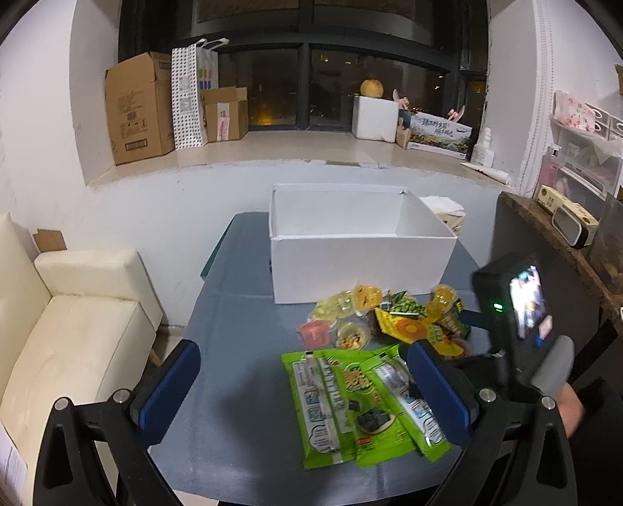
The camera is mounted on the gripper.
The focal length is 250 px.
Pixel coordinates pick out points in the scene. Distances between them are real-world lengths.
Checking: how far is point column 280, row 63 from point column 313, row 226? Roughly 0.851 metres.
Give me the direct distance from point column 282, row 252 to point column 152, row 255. Around 0.634 metres, point to point.
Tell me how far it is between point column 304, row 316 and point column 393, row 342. approx 0.137 metres
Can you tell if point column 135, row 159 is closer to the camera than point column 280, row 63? yes
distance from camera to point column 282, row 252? 0.325 metres.
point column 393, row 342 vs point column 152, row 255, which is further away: That would be point column 152, row 255.
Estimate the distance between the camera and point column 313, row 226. Roughly 0.538 metres from the viewpoint.
